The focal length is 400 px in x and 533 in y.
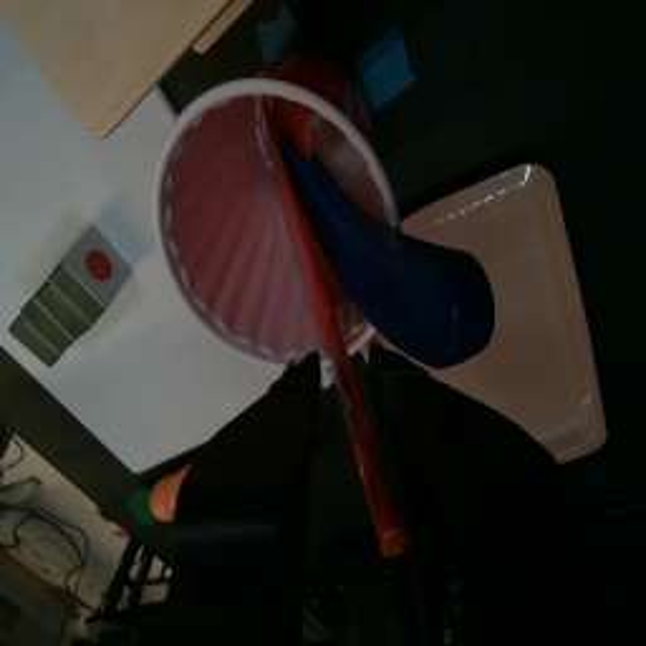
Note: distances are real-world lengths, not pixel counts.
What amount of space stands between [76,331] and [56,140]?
101 millimetres

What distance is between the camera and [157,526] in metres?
0.483

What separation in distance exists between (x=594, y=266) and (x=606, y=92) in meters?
0.084

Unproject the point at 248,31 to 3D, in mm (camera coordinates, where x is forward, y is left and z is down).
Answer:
(208, 41, -116)

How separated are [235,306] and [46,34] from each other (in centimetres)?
10.4

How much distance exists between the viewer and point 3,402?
393mm

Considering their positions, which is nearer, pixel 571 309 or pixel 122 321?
pixel 571 309

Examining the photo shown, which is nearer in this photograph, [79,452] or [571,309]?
[571,309]

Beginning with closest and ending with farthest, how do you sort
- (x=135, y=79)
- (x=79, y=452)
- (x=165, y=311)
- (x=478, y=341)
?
(x=478, y=341)
(x=135, y=79)
(x=165, y=311)
(x=79, y=452)

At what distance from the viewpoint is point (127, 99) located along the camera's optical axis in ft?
0.442

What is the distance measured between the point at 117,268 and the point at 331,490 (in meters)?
0.253

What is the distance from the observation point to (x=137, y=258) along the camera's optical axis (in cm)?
28.6

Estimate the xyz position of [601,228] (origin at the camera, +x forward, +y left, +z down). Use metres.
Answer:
(0.239, -0.169, -0.044)

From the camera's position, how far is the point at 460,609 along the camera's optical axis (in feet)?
0.254

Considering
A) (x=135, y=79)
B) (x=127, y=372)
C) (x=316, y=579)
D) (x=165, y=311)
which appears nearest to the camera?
(x=135, y=79)

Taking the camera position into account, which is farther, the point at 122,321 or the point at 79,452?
the point at 79,452

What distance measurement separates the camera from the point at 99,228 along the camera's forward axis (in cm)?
27.6

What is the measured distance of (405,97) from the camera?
21.5 cm

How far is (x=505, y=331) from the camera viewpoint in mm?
284

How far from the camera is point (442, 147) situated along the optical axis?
0.740ft

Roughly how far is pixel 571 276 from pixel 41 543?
6.831 ft

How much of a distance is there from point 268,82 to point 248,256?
0.305 feet

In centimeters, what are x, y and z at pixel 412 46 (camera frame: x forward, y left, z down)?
(20.2, -4.5, -10.7)
